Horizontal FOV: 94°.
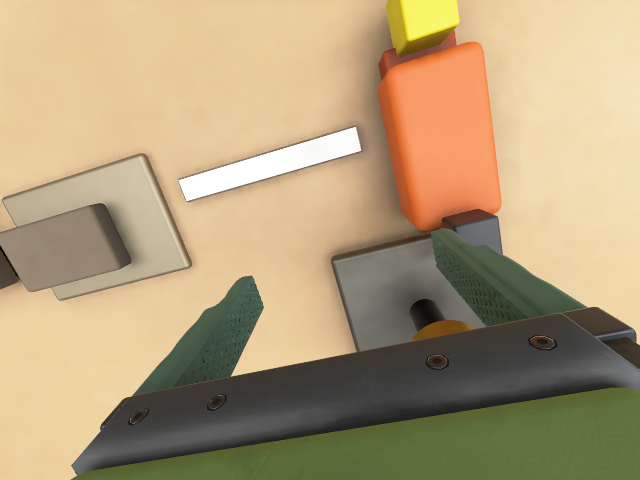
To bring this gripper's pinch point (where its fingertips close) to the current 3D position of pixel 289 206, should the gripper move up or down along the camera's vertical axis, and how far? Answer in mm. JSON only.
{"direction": "up", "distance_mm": 49}

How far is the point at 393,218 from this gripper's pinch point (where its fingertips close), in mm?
100

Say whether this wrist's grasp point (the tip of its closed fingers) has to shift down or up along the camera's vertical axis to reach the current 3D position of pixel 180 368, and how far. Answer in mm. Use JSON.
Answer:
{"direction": "down", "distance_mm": 27}

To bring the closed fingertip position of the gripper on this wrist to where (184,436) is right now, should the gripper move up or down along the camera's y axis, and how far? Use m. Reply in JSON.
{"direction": "down", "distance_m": 0.021}

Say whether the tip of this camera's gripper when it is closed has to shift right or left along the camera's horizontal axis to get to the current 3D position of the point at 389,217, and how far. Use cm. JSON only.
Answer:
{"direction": "right", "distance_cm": 4.7}

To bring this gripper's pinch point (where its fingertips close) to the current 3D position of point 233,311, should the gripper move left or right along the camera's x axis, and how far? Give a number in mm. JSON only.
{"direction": "left", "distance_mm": 58}

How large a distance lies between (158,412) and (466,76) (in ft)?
0.709

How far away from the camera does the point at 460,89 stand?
0.180m

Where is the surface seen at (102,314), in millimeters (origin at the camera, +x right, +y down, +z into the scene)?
(-226, 78, 310)

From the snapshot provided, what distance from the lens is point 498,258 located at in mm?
119

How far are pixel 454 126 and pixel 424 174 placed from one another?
33 mm

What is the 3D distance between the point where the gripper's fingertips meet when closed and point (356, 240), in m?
0.089

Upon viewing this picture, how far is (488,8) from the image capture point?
21.3cm

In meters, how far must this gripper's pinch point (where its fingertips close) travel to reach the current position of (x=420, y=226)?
0.068

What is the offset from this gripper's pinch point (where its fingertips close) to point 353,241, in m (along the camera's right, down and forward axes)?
(0.016, -0.018, 0.085)

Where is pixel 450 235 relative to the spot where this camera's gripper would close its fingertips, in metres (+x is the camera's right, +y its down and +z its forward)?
(0.055, -0.022, -0.027)

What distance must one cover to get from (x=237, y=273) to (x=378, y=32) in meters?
0.233

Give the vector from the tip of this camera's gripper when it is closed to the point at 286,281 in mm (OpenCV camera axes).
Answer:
(-46, 20, 101)

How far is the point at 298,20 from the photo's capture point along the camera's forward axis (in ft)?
0.732

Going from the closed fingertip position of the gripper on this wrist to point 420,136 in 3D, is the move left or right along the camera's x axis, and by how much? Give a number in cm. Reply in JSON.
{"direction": "right", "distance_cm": 5.0}
